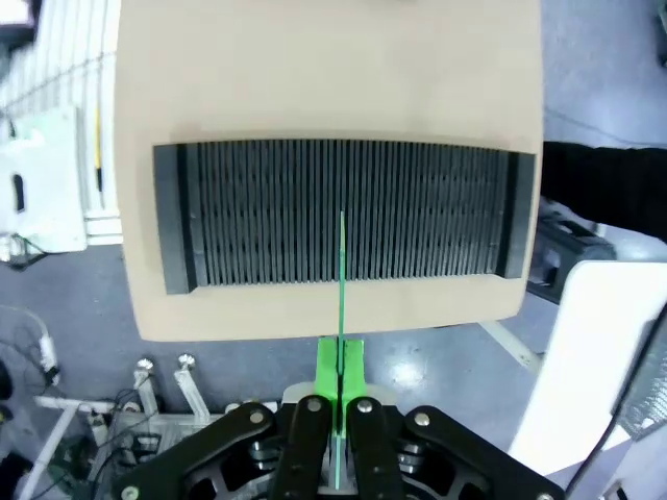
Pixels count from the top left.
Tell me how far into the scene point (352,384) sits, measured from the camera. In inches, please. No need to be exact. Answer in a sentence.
Looking through the camera, point (352,384) is about 5 inches away.
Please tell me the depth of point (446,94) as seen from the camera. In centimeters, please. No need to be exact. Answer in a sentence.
The distance between the lens and point (446,94) is 45 centimeters.
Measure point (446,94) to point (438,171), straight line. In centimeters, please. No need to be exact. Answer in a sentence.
Point (438,171) lies at a distance from point (446,94) of about 11 centimeters.
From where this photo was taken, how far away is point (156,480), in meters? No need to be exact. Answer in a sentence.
The distance from the camera to point (156,480) is 0.07 meters.
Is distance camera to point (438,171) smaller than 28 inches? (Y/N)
Y
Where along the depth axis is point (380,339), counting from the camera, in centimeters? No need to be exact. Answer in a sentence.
Along the camera's viewing axis, point (380,339) is 159 centimeters out.
